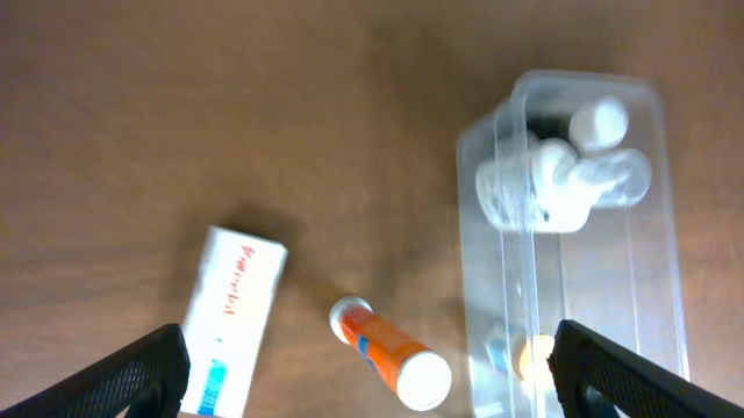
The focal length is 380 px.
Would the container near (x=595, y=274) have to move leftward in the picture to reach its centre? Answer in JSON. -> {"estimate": "yes"}
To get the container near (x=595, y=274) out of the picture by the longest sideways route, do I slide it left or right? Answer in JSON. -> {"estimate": "left"}
